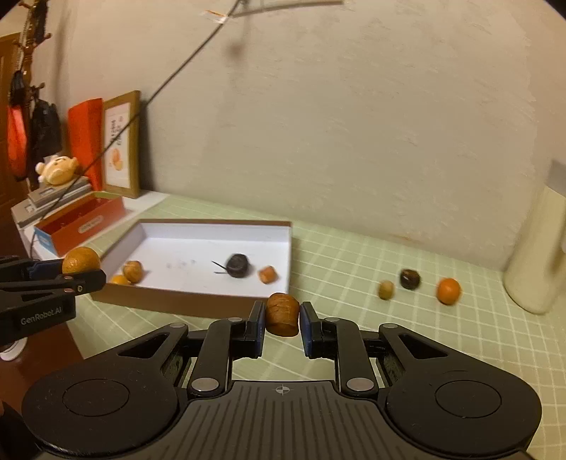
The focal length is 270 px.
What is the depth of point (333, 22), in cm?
37.8
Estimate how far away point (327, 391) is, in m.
0.06
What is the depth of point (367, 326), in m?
0.34
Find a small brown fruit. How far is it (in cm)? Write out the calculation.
Position in the image: (282, 314)
Edge pixels: (282, 293), (282, 337)
Span in the image = 337 - 293 = 44 px
Physical span ≈ 2.3 cm
Distance from the camera = focal length × physical span / span in the image = 270 × 2.3 / 44 = 14.1 cm
